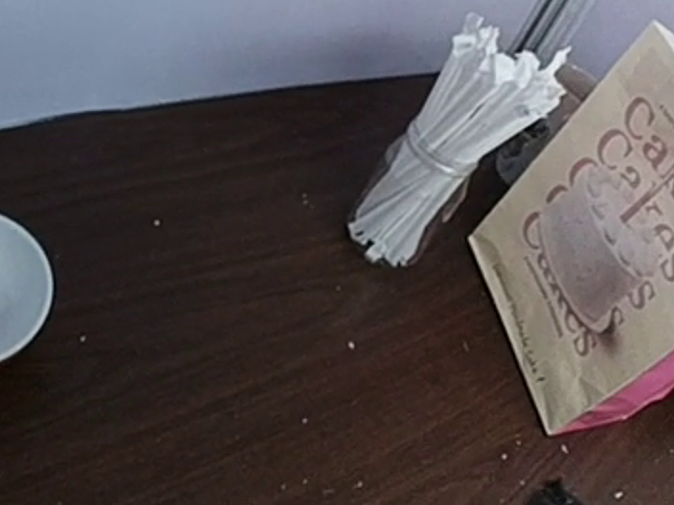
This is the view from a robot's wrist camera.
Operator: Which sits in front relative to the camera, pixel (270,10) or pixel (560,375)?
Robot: pixel (560,375)
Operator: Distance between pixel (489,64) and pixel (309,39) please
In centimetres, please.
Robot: 31.2
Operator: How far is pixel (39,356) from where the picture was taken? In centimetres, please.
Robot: 38.3
